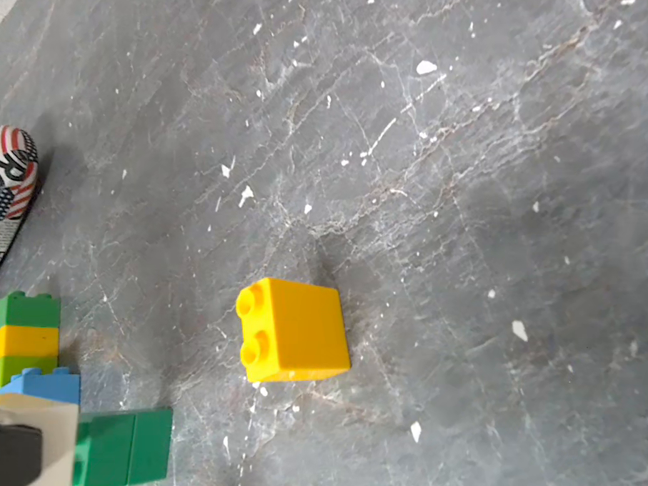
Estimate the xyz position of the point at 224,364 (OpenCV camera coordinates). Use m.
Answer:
(-0.045, 0.055, 0.245)

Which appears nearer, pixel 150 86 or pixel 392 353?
pixel 392 353

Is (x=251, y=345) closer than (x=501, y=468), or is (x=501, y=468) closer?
(x=501, y=468)

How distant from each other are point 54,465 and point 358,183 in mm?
146

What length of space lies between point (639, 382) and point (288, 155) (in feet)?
0.576

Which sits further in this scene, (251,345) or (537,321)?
(251,345)

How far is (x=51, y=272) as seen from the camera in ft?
1.304

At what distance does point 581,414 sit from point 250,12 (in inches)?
10.11

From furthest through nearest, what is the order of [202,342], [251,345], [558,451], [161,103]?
[161,103] → [202,342] → [251,345] → [558,451]

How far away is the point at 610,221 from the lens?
0.436ft

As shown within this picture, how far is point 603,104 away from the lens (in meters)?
0.140

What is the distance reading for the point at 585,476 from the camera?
12.6 centimetres

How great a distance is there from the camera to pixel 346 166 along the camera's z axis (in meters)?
0.212

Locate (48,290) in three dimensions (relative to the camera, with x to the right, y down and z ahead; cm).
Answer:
(-19.7, 3.3, 39.6)

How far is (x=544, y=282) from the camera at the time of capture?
144 millimetres

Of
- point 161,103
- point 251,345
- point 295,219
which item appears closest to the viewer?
point 251,345

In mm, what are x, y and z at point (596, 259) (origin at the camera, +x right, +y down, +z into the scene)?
(83, 5, 134)

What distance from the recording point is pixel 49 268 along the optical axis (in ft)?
1.324

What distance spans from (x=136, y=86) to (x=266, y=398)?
241mm

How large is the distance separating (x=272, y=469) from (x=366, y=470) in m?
0.050

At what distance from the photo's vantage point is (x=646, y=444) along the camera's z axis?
117mm

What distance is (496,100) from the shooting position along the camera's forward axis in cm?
16.7
